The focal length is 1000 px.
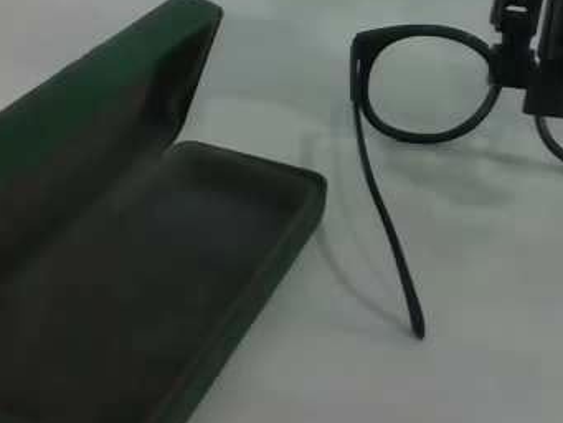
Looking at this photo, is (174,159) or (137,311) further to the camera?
(174,159)

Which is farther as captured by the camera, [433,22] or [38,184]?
[433,22]

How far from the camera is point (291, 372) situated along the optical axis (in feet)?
1.031

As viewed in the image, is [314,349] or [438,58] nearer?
[314,349]

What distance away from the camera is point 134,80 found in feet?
1.017

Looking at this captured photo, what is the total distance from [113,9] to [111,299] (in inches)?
10.31

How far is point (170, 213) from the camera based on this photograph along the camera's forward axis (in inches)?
14.56

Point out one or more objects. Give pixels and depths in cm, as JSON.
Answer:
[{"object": "dark lined tray", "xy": [91, 304], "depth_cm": 32.2}]

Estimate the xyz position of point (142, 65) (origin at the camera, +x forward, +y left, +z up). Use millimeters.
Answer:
(314, 43, 46)

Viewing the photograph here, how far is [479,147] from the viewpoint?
448 millimetres

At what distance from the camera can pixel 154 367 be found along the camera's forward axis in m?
0.301

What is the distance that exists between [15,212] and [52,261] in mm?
46

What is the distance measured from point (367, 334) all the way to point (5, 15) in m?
0.292

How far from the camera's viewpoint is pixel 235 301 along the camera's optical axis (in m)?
0.328

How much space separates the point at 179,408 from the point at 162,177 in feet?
0.389

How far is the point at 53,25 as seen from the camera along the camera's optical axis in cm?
51.8

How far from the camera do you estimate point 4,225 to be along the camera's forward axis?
0.278 metres

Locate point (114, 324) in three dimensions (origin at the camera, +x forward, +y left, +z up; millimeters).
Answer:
(315, 51, -35)
